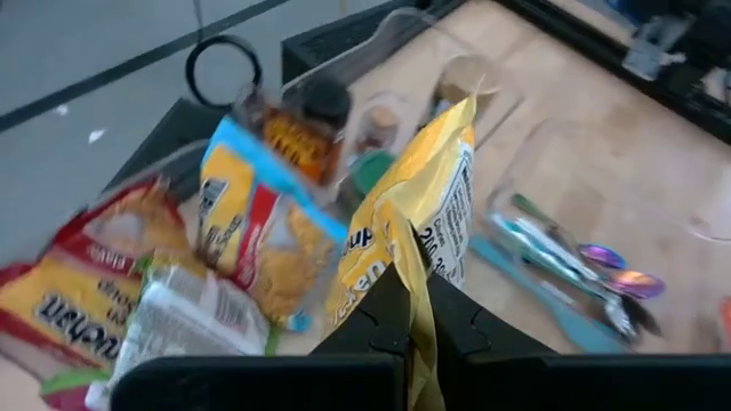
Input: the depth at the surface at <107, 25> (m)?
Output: 1.602 m
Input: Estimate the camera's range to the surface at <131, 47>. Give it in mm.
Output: 1565 mm
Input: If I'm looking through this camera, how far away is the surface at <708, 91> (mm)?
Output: 617 mm
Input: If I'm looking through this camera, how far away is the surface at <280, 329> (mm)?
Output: 297 mm
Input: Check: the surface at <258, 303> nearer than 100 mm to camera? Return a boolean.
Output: false
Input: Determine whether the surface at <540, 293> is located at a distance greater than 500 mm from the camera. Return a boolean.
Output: false
